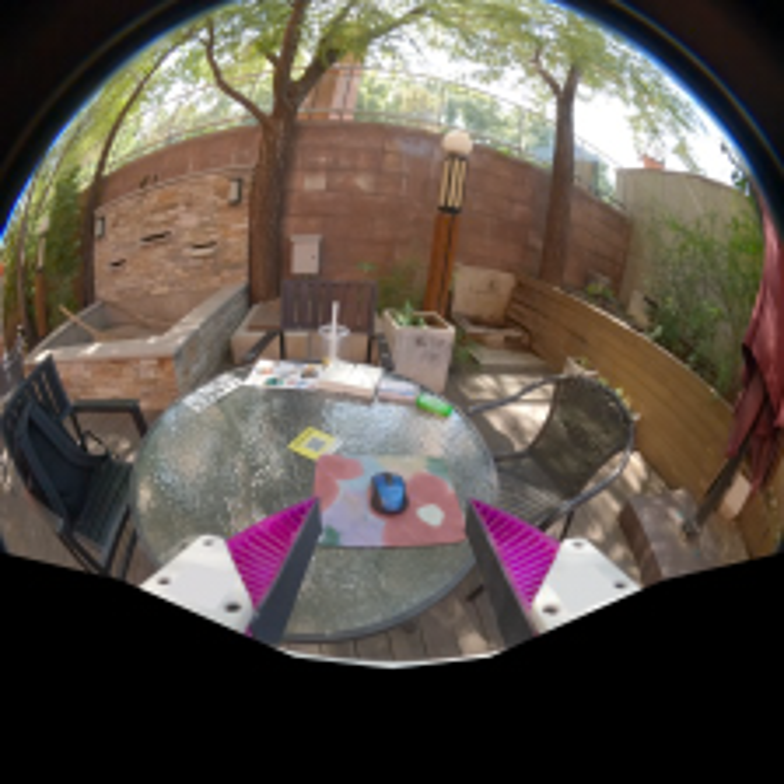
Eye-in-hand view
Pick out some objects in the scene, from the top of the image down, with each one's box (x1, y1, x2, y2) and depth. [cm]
- lamp post: [424, 130, 472, 315]; 178.1 cm
- black metal chair: [242, 280, 392, 371]; 144.2 cm
- white planter: [382, 312, 455, 392]; 208.7 cm
- clear plastic cup: [318, 326, 350, 364]; 86.1 cm
- open book: [315, 360, 385, 399]; 81.3 cm
- open book: [245, 360, 322, 392]; 82.9 cm
- black metal chair: [469, 374, 634, 539]; 107.0 cm
- green object: [416, 392, 452, 416]; 77.3 cm
- yellow card: [287, 427, 343, 458]; 61.7 cm
- colorful mouse pad: [315, 455, 466, 546]; 48.9 cm
- blue computer mouse: [371, 472, 410, 514]; 49.1 cm

